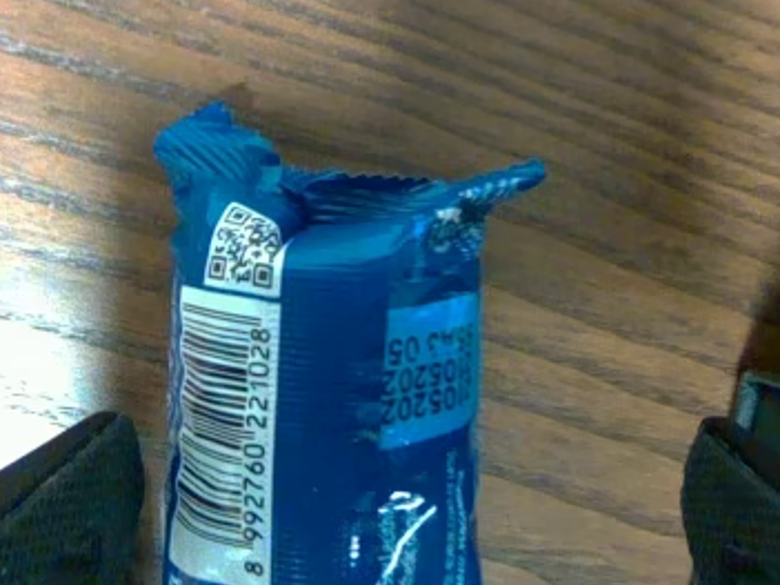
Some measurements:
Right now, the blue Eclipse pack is 2.2 centimetres from the gripper tips.
